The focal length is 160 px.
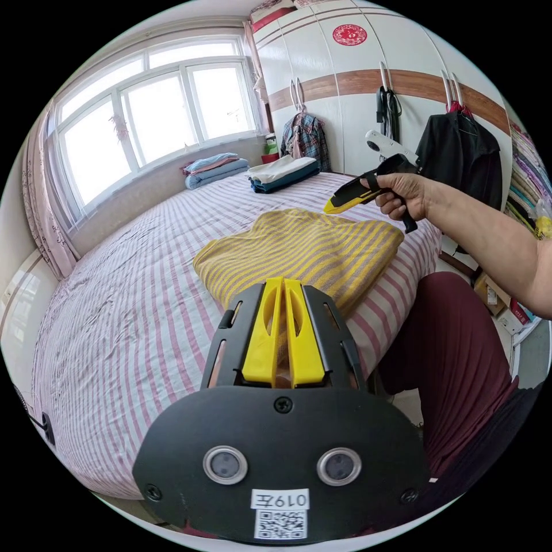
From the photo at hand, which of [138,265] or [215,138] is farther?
[215,138]

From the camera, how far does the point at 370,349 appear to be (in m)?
0.218

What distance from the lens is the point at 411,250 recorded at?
0.323m

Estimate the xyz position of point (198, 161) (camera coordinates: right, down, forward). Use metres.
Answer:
(-0.860, -1.248, 1.337)

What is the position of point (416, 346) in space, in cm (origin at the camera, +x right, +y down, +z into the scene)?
(33.8, 16.6, 28.5)

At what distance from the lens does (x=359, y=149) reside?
112.1 centimetres

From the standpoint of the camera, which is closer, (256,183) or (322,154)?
(256,183)

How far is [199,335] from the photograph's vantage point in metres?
0.267

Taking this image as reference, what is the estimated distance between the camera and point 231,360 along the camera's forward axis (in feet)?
0.215

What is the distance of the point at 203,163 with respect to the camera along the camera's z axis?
129.2 centimetres

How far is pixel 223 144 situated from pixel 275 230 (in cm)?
222.4

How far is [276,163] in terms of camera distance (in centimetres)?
88.0

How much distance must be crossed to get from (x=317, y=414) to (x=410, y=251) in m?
0.439

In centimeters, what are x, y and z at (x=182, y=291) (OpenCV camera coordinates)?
(-23.9, 3.2, 36.1)

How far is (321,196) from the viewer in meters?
0.600

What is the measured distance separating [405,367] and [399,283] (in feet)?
0.910

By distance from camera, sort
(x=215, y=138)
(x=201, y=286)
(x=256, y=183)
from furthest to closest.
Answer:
(x=215, y=138) > (x=256, y=183) > (x=201, y=286)

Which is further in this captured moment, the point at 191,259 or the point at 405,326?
the point at 191,259

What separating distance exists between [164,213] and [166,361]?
3.916 feet

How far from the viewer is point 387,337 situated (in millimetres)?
240

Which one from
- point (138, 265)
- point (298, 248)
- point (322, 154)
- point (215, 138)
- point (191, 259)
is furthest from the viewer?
point (215, 138)

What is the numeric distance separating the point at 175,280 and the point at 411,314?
0.626m

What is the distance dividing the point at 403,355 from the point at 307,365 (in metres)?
0.461
